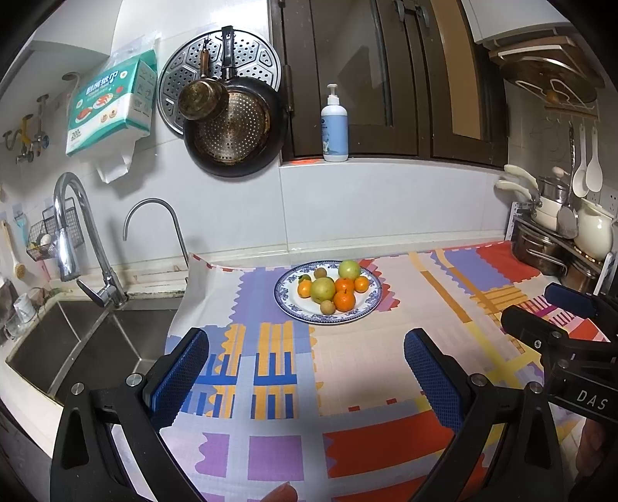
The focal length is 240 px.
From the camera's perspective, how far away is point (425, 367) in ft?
0.274

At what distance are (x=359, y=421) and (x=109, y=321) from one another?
2.101 feet

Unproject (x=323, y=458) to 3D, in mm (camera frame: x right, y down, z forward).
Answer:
(19, 217, 195)

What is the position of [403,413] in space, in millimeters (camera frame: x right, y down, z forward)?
(122, 188, 234)

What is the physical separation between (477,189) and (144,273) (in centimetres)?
98.5

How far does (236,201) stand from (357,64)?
1.557 feet

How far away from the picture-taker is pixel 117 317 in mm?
470

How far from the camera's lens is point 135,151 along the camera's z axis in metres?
0.423

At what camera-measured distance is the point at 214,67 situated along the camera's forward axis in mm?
355

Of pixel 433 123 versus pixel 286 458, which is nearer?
pixel 286 458

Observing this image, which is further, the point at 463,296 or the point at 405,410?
the point at 463,296

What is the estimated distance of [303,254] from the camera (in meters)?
0.571

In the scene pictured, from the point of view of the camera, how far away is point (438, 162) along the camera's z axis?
0.538 meters

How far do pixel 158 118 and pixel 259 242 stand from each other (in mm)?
404

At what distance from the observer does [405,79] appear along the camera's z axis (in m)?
0.444

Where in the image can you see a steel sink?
(77, 348)

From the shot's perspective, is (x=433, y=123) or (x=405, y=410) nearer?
(x=405, y=410)

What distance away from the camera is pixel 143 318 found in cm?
46.5

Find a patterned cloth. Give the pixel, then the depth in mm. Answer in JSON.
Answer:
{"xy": [367, 371], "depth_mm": 304}
